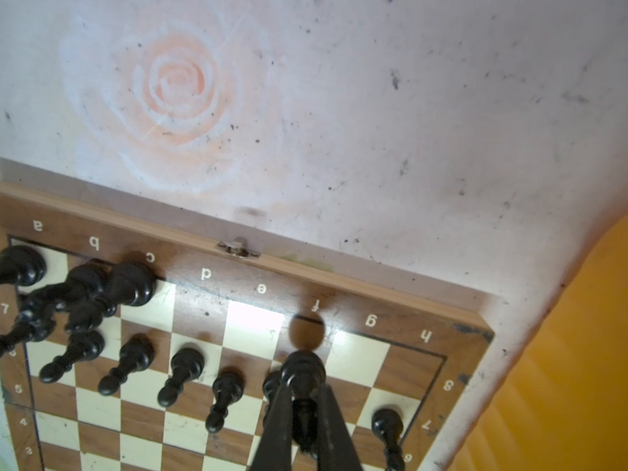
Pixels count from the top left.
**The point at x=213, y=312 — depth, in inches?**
4.7 inches

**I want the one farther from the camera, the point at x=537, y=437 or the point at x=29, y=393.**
the point at x=29, y=393

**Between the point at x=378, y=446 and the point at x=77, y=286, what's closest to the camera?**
the point at x=77, y=286

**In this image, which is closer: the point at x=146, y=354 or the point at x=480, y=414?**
the point at x=146, y=354

